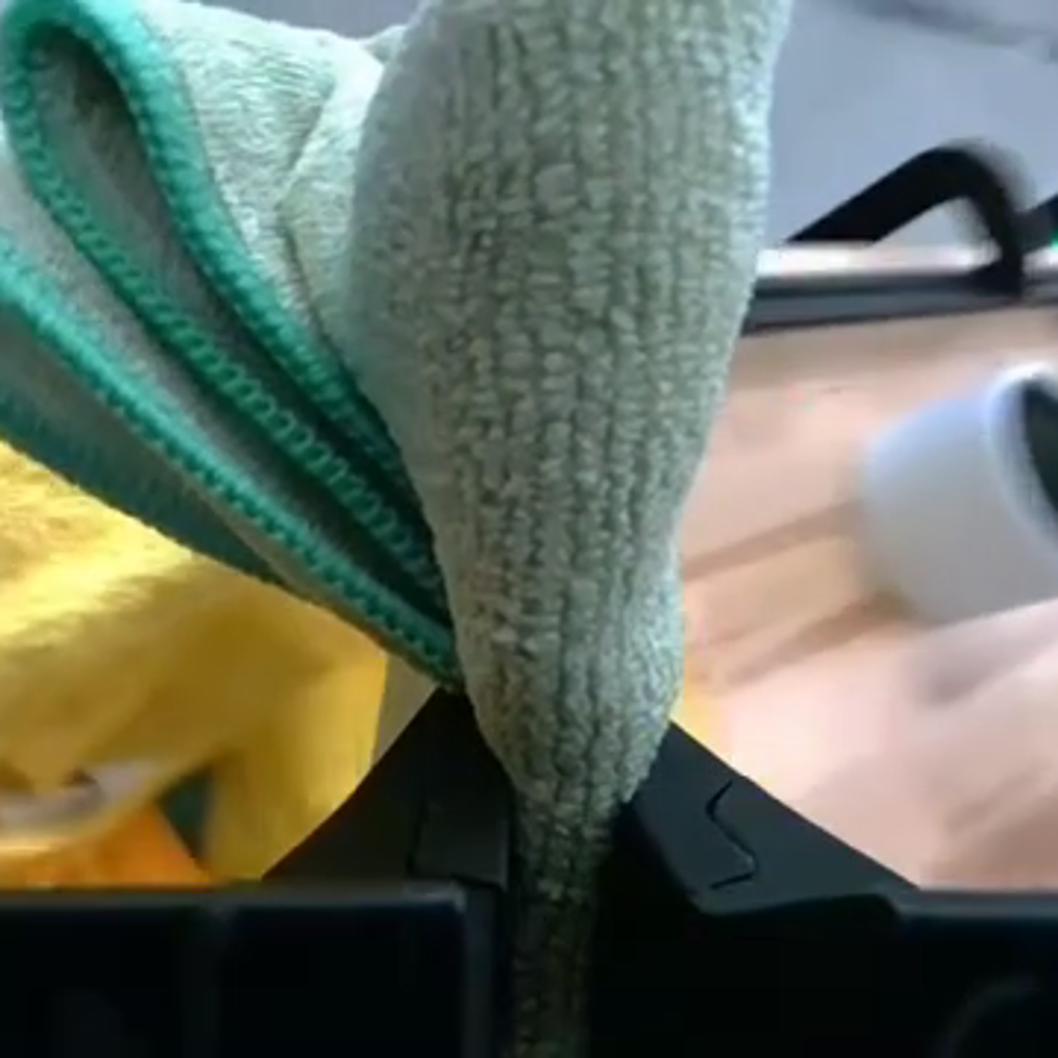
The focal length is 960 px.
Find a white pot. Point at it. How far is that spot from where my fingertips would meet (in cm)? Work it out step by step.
Where the fingertips would meet: pixel (544, 705), depth ≈ 11.0 cm
White pot: pixel (974, 553), depth ≈ 39.5 cm
Forward = object depth − fingertip depth = 39.5 − 11.0 = 28.5 cm
Right of the fingertips ≈ 20.6 cm
Down from the fingertips ≈ -1.3 cm
Total distance = √(forward² + right² + down²) = √(28.5² + 20.6² + (-1.3)²) = 35.2 cm
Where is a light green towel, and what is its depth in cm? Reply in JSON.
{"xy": [210, 327], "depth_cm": 8.8}
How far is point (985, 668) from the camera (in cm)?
45.3
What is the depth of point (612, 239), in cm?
6.7
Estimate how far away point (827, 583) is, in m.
0.412
